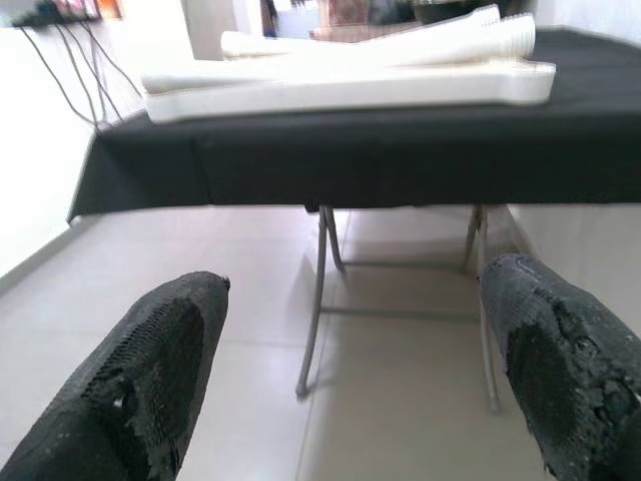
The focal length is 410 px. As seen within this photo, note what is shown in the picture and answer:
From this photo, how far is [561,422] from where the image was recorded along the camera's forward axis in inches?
2.68

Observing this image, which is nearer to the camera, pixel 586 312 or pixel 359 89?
pixel 586 312

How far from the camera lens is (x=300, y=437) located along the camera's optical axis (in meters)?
0.861

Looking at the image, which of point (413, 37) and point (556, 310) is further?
point (413, 37)

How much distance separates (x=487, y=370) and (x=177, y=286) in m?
0.980

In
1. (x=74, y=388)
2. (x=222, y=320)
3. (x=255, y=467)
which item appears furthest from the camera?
(x=255, y=467)

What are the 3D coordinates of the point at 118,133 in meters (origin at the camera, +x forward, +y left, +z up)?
(0.498, 0.247, 0.127)

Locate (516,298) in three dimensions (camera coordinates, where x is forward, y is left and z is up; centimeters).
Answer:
(8.2, -4.0, -1.2)

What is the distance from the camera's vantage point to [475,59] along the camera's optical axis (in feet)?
1.468

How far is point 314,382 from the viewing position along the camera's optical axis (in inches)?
37.76

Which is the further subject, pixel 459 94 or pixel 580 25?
pixel 580 25

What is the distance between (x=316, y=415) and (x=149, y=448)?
903mm

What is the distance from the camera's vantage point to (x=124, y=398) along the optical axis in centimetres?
6.1

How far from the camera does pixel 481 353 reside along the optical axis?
983 millimetres

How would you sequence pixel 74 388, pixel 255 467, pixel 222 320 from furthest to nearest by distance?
pixel 255 467 → pixel 222 320 → pixel 74 388

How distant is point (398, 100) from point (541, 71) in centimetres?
14.0

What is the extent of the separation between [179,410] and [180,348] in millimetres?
11

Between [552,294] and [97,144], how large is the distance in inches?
21.75

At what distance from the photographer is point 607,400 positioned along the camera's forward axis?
0.060m

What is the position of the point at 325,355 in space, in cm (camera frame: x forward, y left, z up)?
(102.5, -1.3, -29.8)

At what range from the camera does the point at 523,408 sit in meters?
0.079

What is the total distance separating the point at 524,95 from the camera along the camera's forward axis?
403mm

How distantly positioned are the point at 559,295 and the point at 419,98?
15.94 inches
